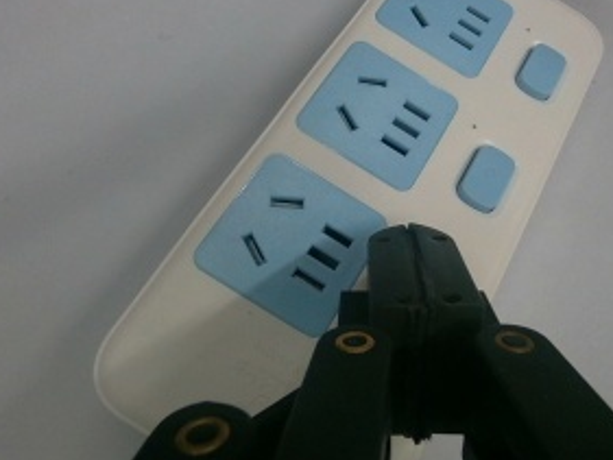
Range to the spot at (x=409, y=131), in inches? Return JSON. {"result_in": 4.8}
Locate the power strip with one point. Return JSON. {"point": [361, 138]}
